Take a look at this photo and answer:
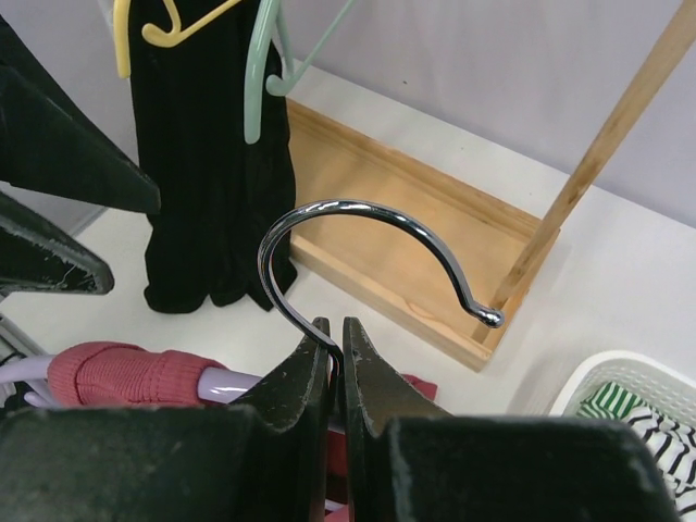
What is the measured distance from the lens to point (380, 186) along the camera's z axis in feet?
2.35

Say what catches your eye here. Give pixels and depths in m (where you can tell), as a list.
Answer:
- curve [371,208]
- red strap [115,371]: 0.157 m

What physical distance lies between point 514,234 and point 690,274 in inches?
10.25

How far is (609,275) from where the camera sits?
0.63 m

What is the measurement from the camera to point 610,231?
0.67m

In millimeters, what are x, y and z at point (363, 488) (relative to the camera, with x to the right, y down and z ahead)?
(2, 30, 57)

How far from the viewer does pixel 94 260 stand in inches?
5.31

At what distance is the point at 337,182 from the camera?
72.3 centimetres

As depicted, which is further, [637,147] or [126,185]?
[637,147]

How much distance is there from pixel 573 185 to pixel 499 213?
0.28 meters

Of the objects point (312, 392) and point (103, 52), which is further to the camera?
point (103, 52)

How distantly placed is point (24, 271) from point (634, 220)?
78.4 cm

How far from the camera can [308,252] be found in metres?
0.60

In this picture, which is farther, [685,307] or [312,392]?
[685,307]

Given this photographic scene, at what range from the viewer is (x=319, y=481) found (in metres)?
0.06

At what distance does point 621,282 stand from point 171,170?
0.65 metres

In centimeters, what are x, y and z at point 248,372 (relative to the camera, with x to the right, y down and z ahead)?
(-13.3, 14.5, 57.1)

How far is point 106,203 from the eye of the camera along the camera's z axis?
0.578ft
